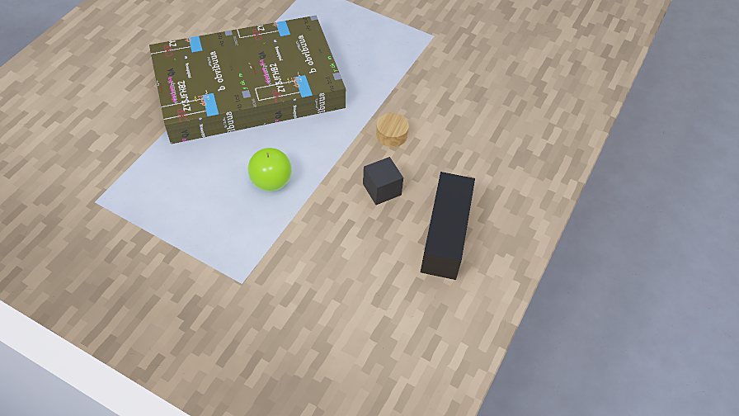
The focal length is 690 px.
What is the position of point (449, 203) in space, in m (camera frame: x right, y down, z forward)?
(0.121, -0.007, 1.047)

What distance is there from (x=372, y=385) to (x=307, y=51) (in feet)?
1.987

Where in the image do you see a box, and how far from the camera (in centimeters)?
(246, 78), 118.9 centimeters

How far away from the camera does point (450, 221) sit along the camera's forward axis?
1.028m

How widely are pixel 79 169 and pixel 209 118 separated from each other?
0.742ft

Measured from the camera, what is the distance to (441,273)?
1.030 m

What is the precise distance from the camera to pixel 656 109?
7.331 feet

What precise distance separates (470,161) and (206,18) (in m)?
0.594

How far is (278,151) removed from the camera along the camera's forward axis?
1090 mm

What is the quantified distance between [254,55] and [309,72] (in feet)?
0.347

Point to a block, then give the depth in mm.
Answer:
(448, 226), 1023 mm

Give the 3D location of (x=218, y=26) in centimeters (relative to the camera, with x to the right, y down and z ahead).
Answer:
(-29.2, -35.1, 133.7)

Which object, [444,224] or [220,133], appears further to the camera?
[220,133]

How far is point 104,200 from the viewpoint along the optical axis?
1096mm

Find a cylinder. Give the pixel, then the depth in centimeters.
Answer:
(392, 130), 116.7 centimeters

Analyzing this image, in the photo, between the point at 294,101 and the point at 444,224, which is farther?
the point at 294,101

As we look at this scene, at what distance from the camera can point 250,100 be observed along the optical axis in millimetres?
1161

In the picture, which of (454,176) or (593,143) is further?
(593,143)

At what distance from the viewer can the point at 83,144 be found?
1.158 m

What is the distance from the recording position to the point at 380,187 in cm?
107.5
